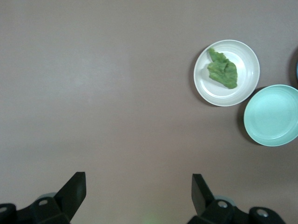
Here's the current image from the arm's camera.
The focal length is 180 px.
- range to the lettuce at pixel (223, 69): 54.1 cm.
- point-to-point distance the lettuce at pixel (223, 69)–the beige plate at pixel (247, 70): 8.2 cm.
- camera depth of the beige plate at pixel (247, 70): 55.3 cm.
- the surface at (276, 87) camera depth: 55.5 cm.
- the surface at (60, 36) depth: 56.4 cm.
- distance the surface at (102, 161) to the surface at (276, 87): 61.7 cm.
